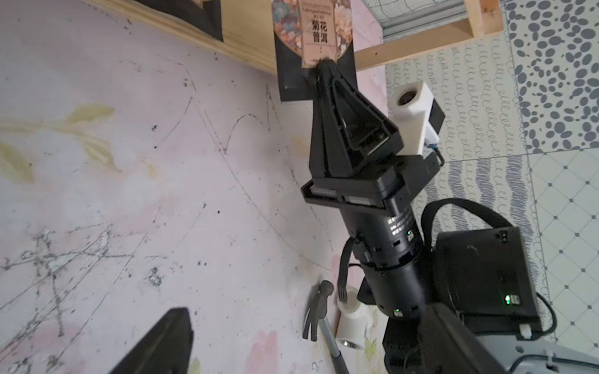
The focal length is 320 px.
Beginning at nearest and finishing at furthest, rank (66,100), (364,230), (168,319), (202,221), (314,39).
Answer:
(168,319)
(66,100)
(314,39)
(364,230)
(202,221)

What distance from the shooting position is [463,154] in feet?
2.332

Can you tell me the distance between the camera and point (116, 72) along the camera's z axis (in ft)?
0.708

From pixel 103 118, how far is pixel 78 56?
0.038 meters

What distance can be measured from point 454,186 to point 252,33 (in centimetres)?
59.2

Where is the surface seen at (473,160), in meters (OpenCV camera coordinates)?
(0.383, -0.058, 0.700)

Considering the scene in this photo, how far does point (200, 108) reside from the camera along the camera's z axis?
27.5 cm

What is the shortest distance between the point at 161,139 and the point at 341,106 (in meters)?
0.140

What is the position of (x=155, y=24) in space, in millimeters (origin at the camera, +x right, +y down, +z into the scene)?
(-101, -108, 217)

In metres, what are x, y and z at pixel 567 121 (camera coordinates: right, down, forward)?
(0.523, -0.121, 0.606)

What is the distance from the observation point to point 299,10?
21.5 cm

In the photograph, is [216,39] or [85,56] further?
[216,39]

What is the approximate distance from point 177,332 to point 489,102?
771mm

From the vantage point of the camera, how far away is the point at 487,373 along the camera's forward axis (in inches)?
2.86

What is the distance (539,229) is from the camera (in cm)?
63.5

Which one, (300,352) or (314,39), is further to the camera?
(300,352)

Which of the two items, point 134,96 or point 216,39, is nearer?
point 134,96

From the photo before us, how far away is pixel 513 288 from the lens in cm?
22.4

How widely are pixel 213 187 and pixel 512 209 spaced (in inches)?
24.92

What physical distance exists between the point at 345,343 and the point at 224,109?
1.067 feet

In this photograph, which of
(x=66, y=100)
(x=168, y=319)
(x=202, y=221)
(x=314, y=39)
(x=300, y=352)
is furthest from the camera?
(x=300, y=352)

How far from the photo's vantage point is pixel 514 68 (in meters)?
0.654

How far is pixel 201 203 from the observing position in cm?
27.4
